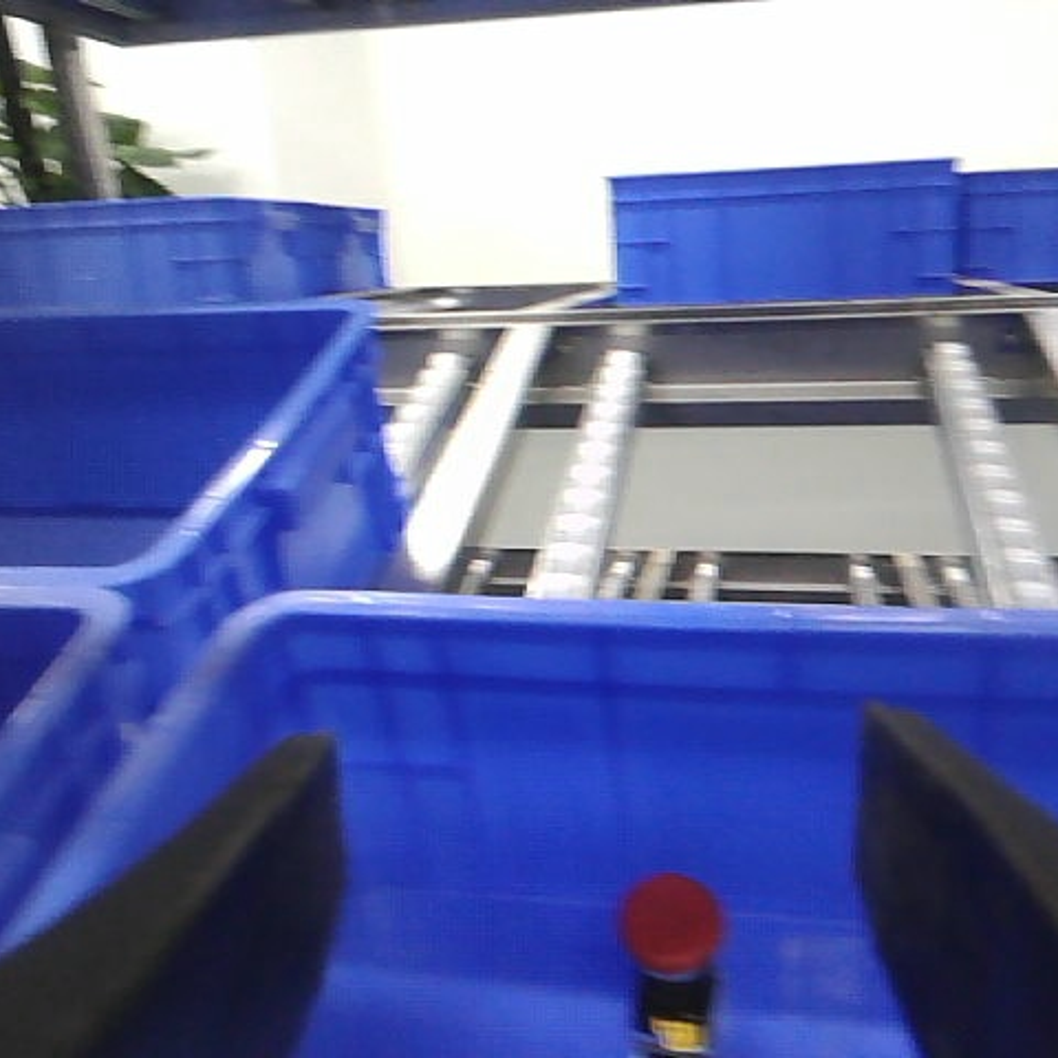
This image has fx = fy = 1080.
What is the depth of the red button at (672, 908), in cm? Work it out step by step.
Real size ≈ 3.5 cm
Edge pixels: (672, 873), (672, 973)
Size in the image = 973 - 873 = 100 px
Depth = focal length * real size / size in the image = 1080 * 3.5 / 100 = 37.8 cm
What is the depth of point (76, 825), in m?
0.402
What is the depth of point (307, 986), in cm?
10.4
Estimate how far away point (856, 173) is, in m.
1.386
